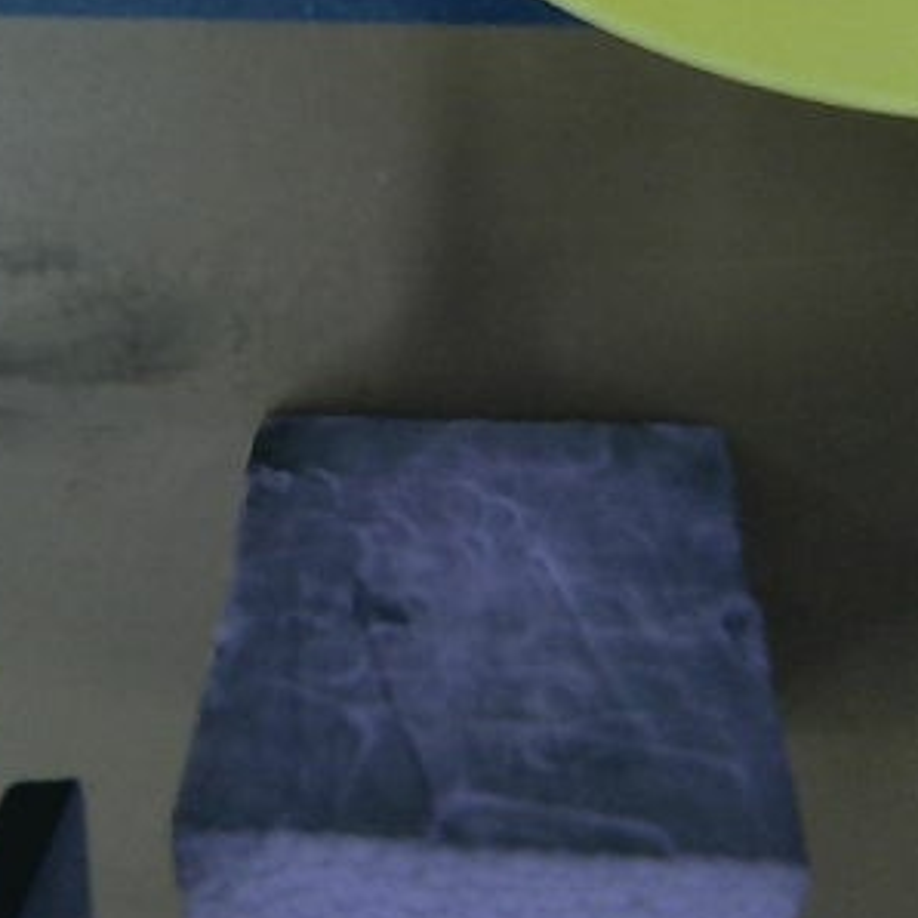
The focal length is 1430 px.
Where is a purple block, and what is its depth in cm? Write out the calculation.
Location: (475, 716)
Opposite edges: (198, 713), (777, 713)
Apparent size = 777 - 198 = 579 px
True size ~ 5.8 cm
Distance = focal length * true size / apparent size = 1430 * 5.8 / 579 = 14.3 cm
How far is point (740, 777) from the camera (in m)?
0.136
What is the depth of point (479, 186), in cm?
16.6
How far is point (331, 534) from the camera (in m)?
0.164
